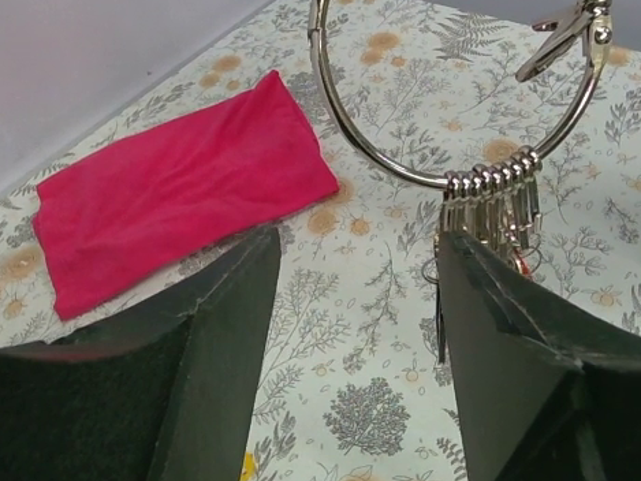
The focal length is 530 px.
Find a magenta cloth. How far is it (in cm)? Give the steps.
Location: (224, 168)
Endpoints: (45, 253), (309, 127)
Size in the image = √((309 − 45)² + (253 − 127)²) = 293 px
Actual size ≈ 29.3 cm
Distance from the camera = focal length × actual size / size in the image = 530 × 29.3 / 293 = 53.0 cm
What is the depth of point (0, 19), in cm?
56.9
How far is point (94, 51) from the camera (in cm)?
67.1
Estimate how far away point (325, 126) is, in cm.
62.7
